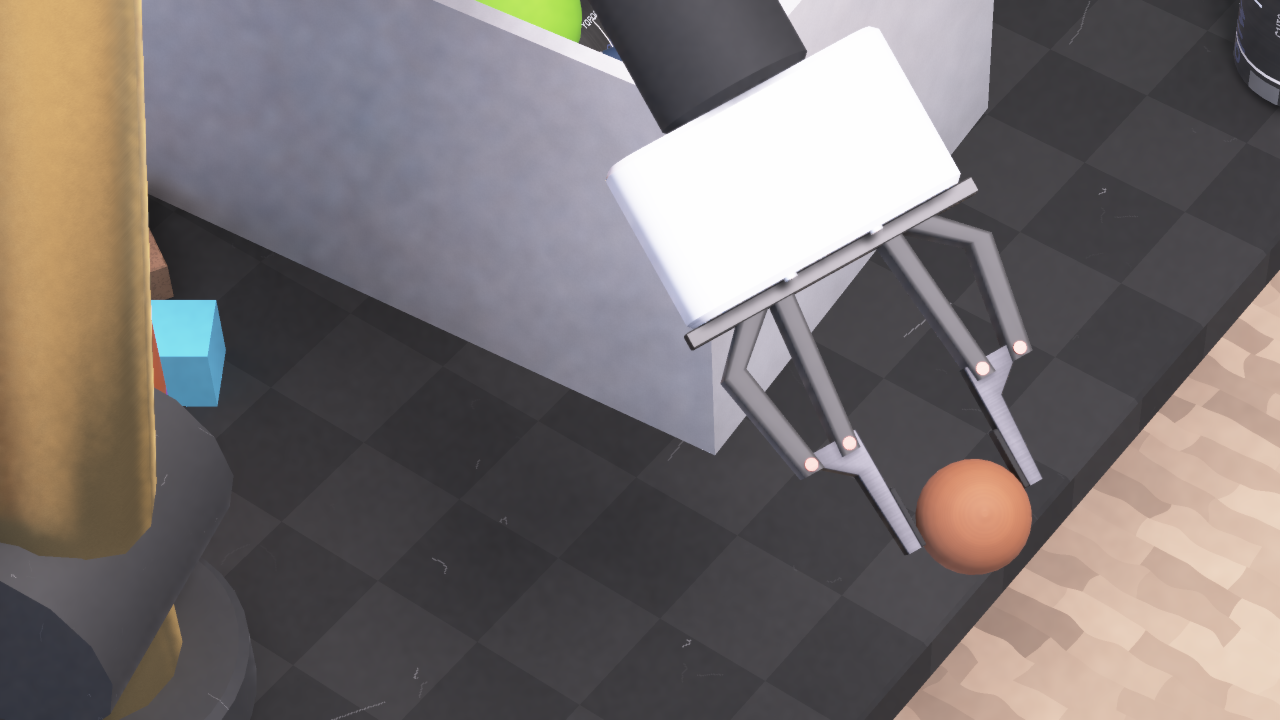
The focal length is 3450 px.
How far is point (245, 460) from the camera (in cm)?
158.5
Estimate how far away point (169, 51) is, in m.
1.602
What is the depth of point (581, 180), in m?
1.490
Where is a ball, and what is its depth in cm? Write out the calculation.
Position in the image: (973, 516)
Edge pixels: (957, 462), (990, 571)
Apparent size = sqrt((990 - 957)**2 + (571 - 462)**2) = 114 px
True size ~ 3.9 cm
Depth = focal length * true size / apparent size = 3450 * 3.9 / 114 = 118.0 cm
